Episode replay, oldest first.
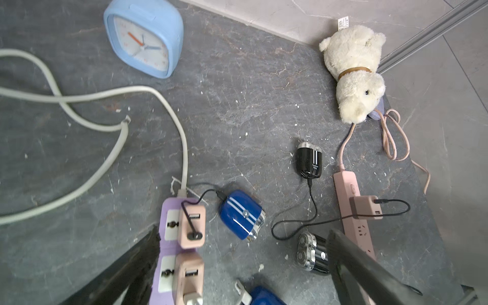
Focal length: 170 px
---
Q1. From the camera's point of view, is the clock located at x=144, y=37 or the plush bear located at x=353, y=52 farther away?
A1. The plush bear lies farther out.

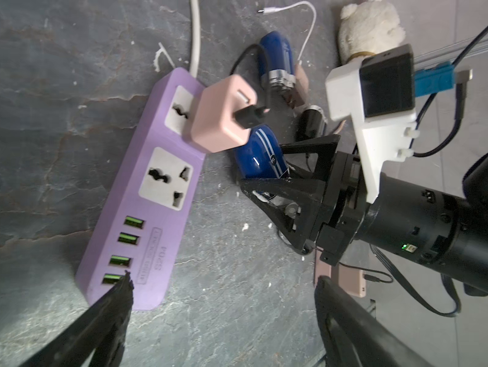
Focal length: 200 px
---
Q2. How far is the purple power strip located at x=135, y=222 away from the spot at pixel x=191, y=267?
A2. That's roughly 8.2cm.

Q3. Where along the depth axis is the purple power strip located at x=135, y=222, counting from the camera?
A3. Depth: 12.6cm.

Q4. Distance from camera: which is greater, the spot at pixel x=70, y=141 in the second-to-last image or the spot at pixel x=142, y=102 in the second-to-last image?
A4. It's the spot at pixel x=142, y=102 in the second-to-last image.

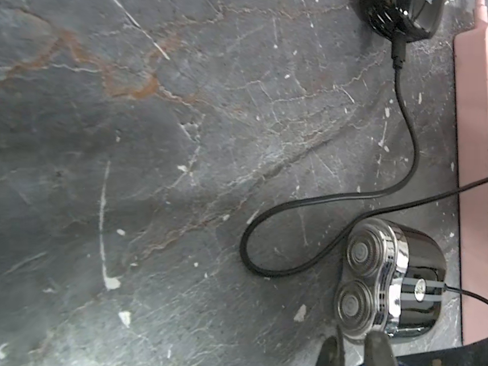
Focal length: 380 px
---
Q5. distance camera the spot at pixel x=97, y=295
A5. Maybe 14.2cm.

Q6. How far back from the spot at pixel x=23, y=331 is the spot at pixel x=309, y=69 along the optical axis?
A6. 4.5cm behind.

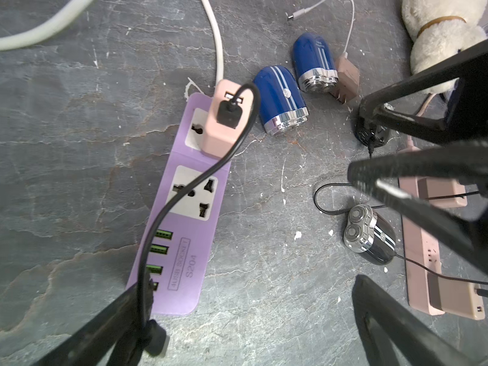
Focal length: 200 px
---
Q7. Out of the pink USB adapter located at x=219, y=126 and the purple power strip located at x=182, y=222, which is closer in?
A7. The pink USB adapter, it seems.

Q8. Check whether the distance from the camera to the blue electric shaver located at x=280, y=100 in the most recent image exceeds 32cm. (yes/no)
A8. No

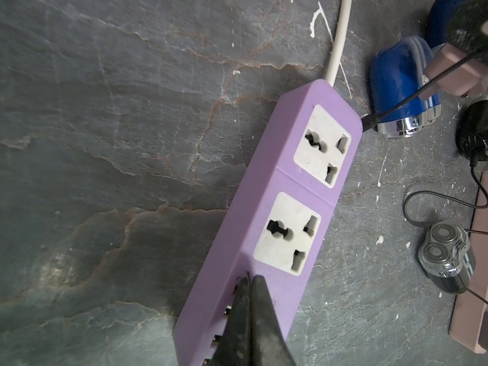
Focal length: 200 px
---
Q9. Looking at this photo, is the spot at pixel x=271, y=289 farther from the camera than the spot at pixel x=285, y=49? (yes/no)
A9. No

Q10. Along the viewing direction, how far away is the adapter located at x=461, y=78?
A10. The adapter located at x=461, y=78 sits about 11.6cm away.

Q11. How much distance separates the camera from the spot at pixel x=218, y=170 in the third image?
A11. 15.9cm from the camera.

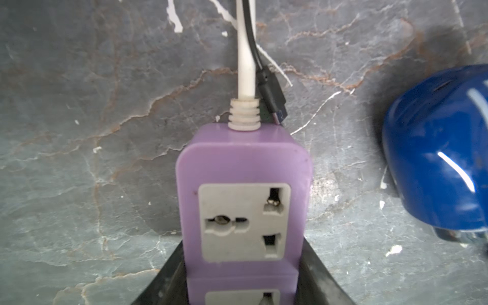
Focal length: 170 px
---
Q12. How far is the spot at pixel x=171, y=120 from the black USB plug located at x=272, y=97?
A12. I get 4.9cm.

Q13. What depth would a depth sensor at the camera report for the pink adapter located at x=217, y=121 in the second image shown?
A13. 12.4cm from the camera.

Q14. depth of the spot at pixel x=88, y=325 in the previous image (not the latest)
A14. About 10.1cm from the camera.

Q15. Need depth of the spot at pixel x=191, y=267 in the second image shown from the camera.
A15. 18.9cm or so.

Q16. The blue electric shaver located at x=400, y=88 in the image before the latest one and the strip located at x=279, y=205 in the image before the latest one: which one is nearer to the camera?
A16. The strip is closer.

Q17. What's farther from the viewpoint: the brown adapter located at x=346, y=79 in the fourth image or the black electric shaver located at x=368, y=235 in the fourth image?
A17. The brown adapter is the farther one.

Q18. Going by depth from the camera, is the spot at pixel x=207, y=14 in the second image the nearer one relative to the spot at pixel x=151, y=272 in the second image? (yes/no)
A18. No

